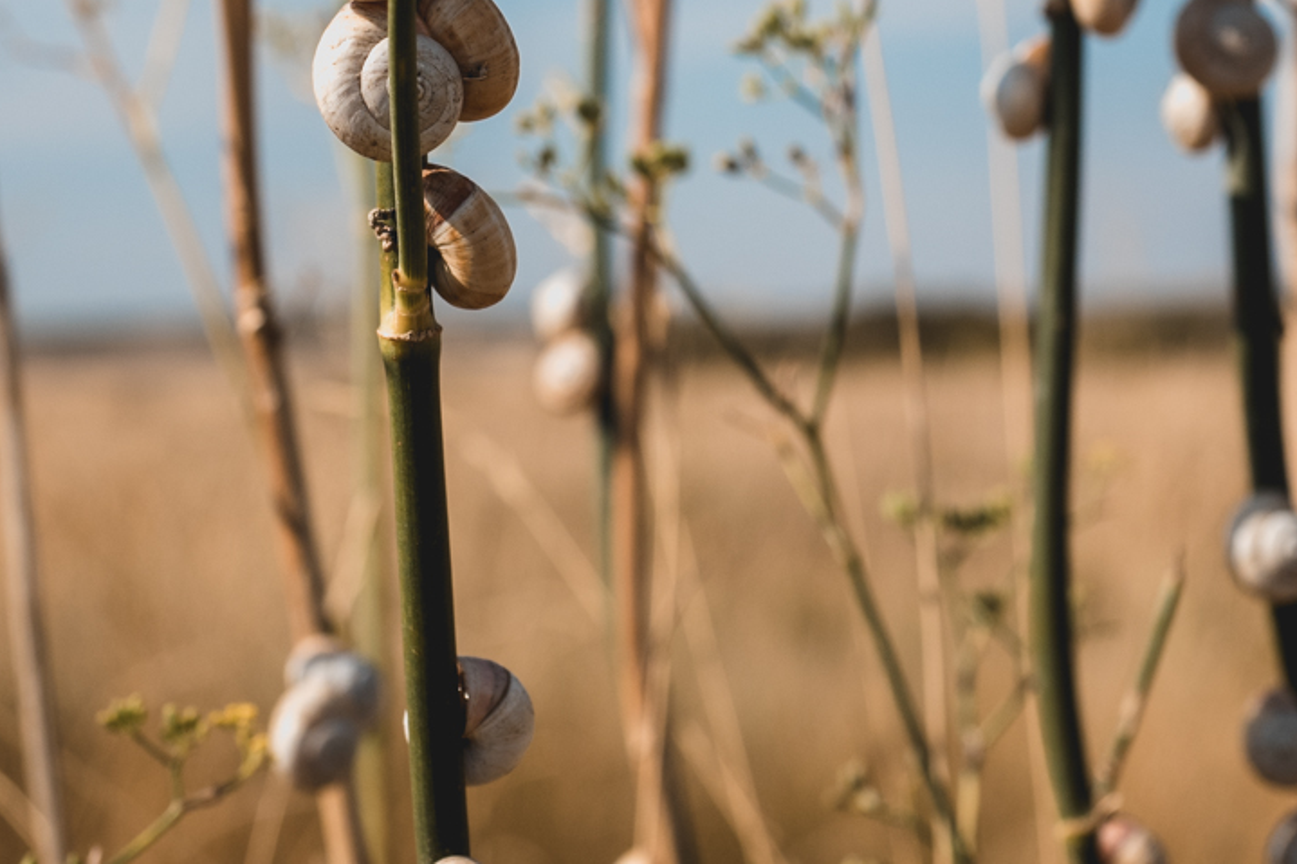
[request] Along its longest axis, how long is the cluster of snail shells near 321,713?
[reply] 2.0cm
[request] Can I get the width of the cluster of snail shells near 321,713?
[reply] 1.3cm
[request] What's the z-distance of the cluster of snail shells near 321,713 from the camera?
[reply] 28.4cm
